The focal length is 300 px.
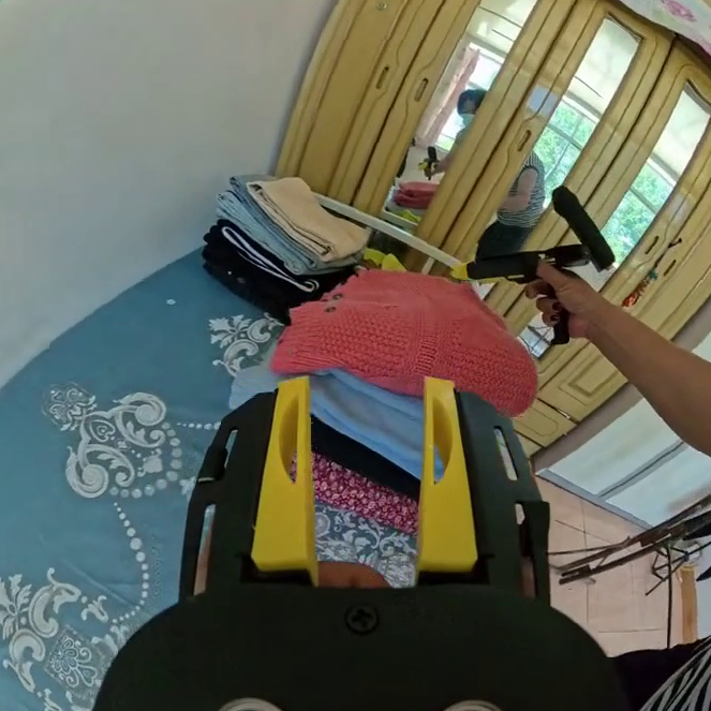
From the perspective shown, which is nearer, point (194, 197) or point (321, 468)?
point (321, 468)

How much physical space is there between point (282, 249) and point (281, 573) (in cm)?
75.6

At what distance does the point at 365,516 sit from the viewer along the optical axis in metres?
0.482

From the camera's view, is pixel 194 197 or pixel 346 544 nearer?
pixel 346 544

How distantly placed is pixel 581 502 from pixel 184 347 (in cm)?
242.1

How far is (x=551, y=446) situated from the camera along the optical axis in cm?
158.2

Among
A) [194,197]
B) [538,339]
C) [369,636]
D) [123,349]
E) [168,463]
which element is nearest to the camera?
[369,636]

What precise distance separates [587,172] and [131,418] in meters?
1.708

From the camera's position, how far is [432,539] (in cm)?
6.1

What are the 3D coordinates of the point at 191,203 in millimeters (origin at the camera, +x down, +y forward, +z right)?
(-488, 803, -510)

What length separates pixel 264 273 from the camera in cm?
76.7

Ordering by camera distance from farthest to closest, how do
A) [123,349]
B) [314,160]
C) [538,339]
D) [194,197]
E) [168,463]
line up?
[538,339], [314,160], [194,197], [123,349], [168,463]

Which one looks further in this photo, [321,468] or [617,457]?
[617,457]

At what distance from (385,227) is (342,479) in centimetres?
87.4

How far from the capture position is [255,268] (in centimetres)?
77.0

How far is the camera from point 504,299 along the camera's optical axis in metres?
1.261

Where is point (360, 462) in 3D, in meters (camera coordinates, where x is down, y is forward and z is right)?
(0.161, 0.433, 0.008)

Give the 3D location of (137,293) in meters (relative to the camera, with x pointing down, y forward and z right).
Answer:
(-0.192, 0.717, -0.614)

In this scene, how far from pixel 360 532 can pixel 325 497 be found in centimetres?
10.5

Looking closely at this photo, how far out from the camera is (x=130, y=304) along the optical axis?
0.679m

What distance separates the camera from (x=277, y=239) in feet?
2.363

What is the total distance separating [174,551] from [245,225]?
754mm

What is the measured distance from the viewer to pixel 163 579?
30.9cm
